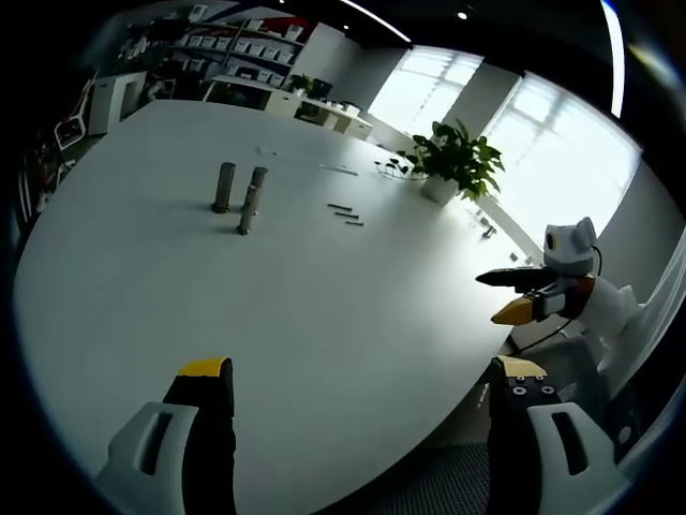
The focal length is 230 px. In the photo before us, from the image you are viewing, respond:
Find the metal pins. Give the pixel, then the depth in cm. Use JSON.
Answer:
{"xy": [249, 208], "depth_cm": 23.7}

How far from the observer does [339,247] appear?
331mm

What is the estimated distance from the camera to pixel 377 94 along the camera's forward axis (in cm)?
343.8

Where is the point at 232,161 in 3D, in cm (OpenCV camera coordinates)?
(-24.4, -19.6, 36.3)

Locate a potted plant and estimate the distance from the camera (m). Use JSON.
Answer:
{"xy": [456, 161], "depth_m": 0.766}

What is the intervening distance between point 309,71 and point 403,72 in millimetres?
2214

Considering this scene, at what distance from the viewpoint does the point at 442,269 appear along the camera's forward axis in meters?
0.449

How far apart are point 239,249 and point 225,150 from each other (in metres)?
0.306

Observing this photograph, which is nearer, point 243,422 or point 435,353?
point 243,422

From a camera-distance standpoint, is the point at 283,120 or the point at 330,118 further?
the point at 330,118

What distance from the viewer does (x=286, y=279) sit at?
0.790 feet

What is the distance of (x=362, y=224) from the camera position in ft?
1.352

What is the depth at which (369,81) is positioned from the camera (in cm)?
358.0

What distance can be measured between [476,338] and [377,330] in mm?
205

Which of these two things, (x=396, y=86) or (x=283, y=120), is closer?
(x=283, y=120)

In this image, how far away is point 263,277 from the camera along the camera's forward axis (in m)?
0.226

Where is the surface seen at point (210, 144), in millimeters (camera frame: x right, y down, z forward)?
(-324, -260, 375)

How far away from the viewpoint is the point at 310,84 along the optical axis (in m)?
2.492

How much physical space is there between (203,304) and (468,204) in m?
1.699
